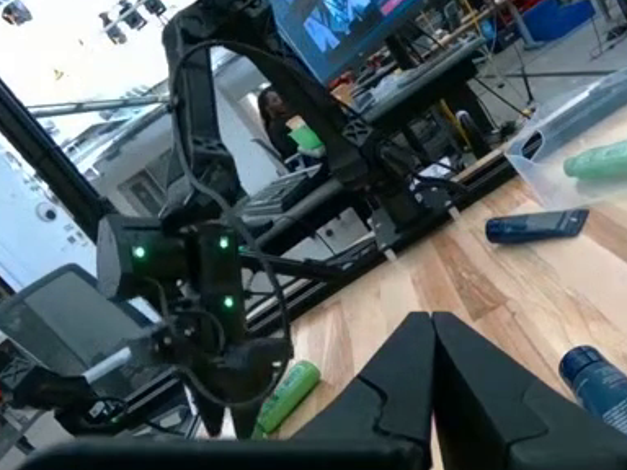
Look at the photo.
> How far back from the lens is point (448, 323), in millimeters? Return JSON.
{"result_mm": 94}
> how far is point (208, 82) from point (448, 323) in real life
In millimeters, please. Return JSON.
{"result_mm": 549}
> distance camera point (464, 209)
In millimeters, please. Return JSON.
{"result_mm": 724}
